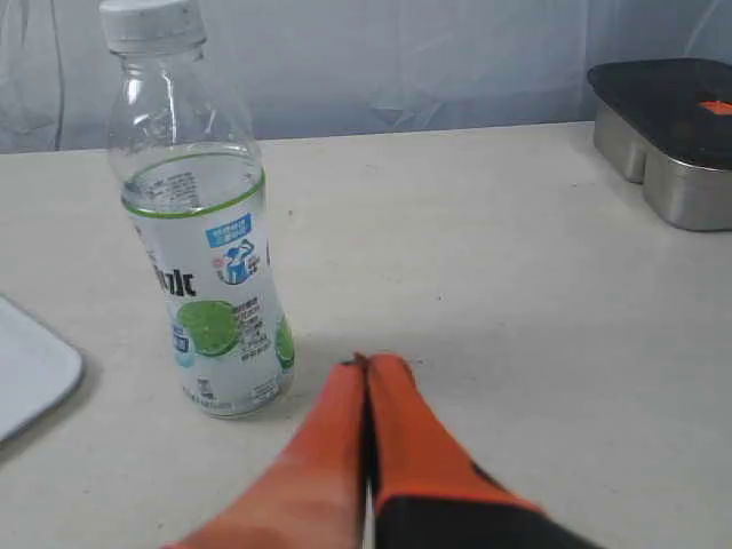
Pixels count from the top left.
Is pixel (469, 151) set back farther from the camera than pixel (161, 523)?
Answer:
yes
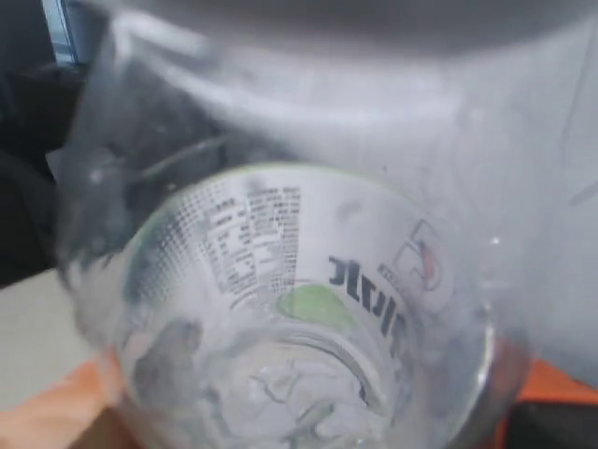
Is pixel (40, 197) set back farther from the camera than pixel (536, 257)?
Answer:
yes
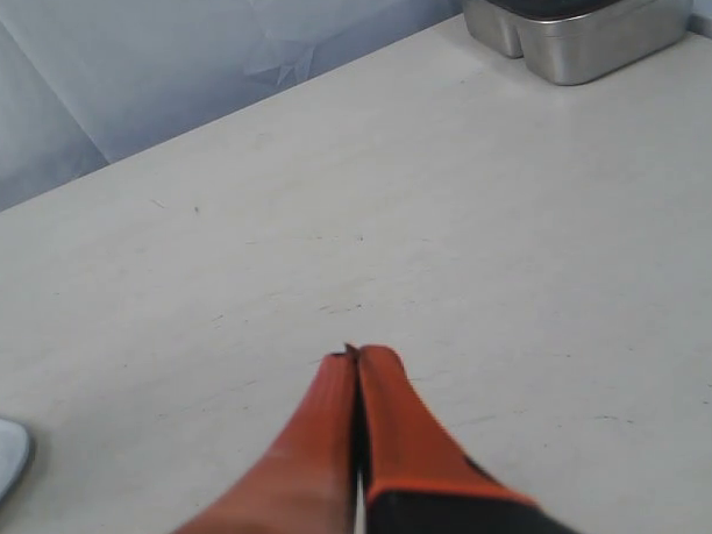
Is pixel (670, 233) set back farther from the camera than pixel (37, 18)?
Answer:
no
